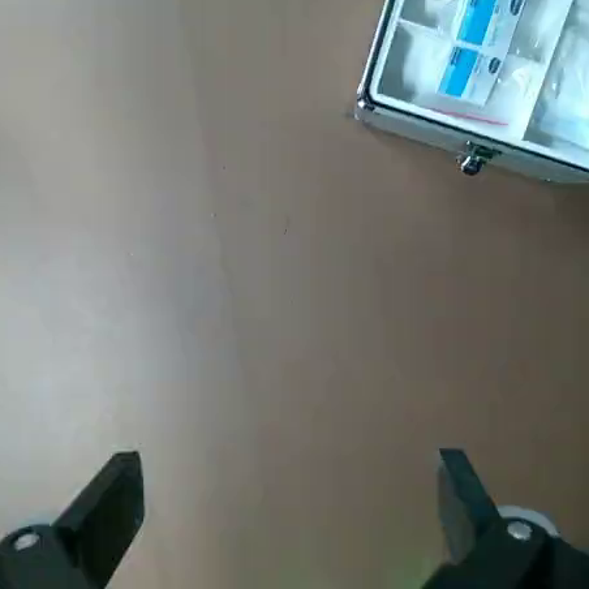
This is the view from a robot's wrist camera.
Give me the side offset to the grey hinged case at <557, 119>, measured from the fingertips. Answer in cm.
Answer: 23.0 centimeters to the right
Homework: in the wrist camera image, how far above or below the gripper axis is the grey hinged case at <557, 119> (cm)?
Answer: 16.7 centimeters up
